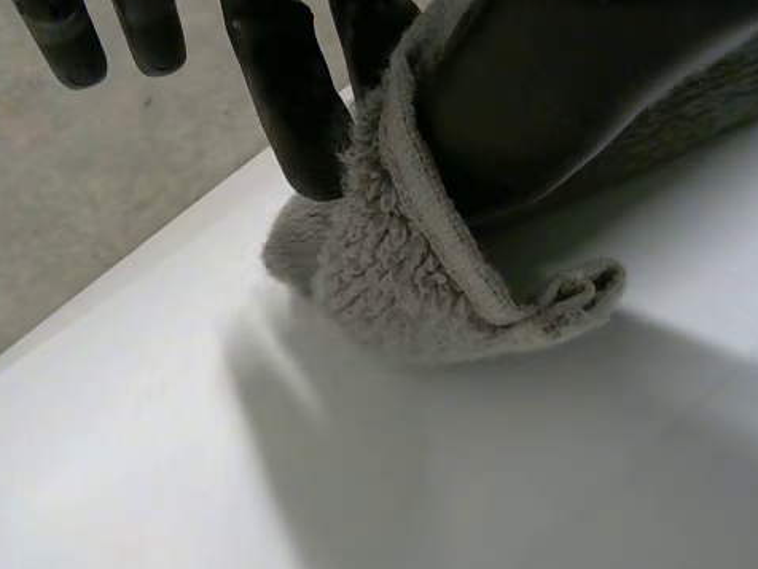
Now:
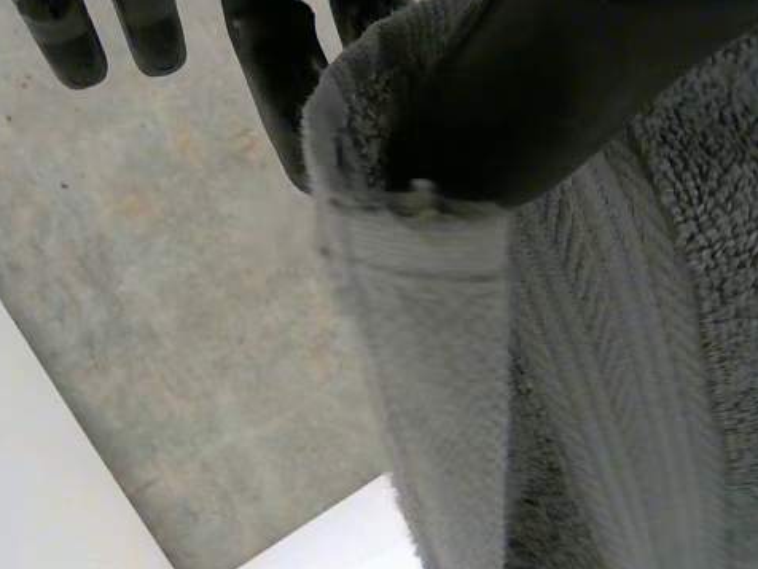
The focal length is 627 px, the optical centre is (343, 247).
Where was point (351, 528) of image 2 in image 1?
[78, 312]
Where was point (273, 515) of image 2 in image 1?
out of view
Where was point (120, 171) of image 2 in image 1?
out of view
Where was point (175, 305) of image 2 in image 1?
out of view
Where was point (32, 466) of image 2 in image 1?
out of view
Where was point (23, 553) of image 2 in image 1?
out of view
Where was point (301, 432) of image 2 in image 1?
[13, 214]
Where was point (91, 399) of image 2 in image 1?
out of view
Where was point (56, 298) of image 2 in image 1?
out of view
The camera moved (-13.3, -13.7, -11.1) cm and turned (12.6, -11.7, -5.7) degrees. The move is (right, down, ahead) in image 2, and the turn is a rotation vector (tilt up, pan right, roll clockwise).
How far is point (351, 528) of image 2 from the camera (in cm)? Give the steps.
Same point in image 1: (78, 312)
Lens distortion: small
With the camera's turn undone = (78, 312) rotated by (-12.6, 11.7, 5.7) degrees = (199, 428)
Disparity in x = 199 - 351 = -152 px
Pixels from centre = 199 - 343 = -144 px
Depth = (focal length · move right - pixels from centre · move ahead) / disparity = (627 · (-13.3) - (-144) · (-11.1)) / (-152) = (-8339.1 - 1598.4) / (-152) = -9937.5 / (-152) = 65.4 cm
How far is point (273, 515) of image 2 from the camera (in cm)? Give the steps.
Same point in image 1: out of view, so can't triangulate
Estimated depth ≈ 71.7 cm
